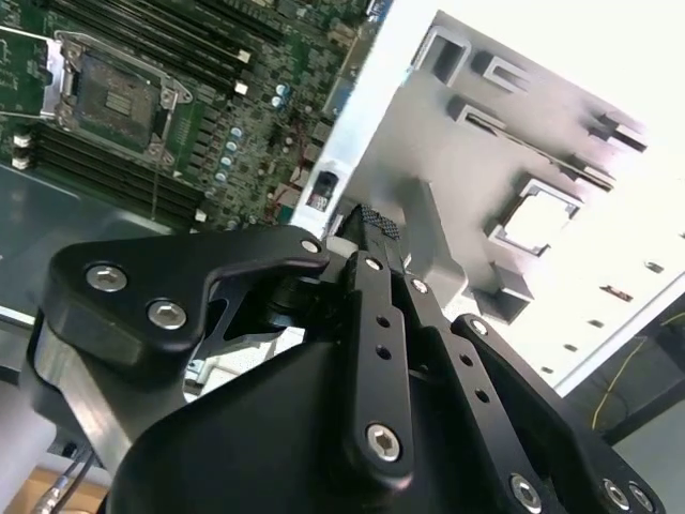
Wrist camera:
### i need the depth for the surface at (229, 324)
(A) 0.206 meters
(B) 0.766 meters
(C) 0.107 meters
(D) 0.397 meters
C

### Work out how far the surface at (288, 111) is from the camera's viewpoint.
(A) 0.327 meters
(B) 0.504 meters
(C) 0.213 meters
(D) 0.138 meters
A

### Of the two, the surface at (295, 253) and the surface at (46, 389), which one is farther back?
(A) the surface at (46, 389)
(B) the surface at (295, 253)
B

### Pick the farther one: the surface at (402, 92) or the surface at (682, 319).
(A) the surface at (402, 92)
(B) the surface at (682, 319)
B

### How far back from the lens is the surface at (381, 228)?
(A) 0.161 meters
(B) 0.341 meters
A

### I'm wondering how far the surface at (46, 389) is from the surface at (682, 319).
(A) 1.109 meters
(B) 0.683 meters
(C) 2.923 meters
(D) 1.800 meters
D

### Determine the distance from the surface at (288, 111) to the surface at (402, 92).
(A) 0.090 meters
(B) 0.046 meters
A

